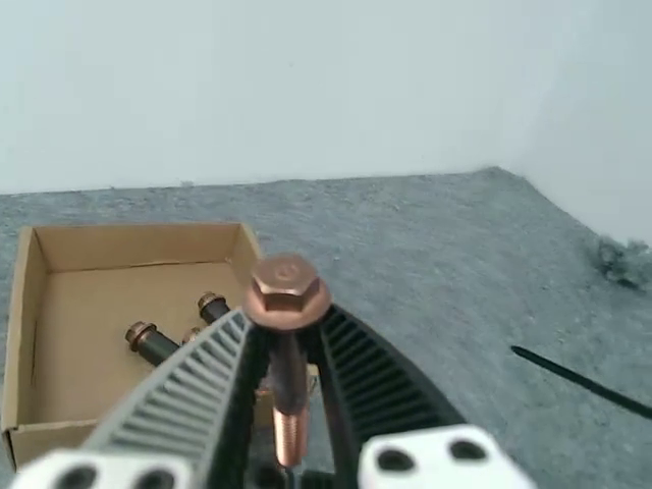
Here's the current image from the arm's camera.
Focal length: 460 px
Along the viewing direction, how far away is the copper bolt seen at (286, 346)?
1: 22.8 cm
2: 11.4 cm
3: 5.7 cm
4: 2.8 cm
2
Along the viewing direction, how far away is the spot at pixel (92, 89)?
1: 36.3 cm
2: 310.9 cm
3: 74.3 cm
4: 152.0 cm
1
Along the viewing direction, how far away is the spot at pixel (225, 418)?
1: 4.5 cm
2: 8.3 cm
2
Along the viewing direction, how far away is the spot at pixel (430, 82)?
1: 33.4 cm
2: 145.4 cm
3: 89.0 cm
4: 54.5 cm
4
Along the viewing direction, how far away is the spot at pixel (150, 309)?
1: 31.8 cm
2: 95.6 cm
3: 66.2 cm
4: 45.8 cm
1
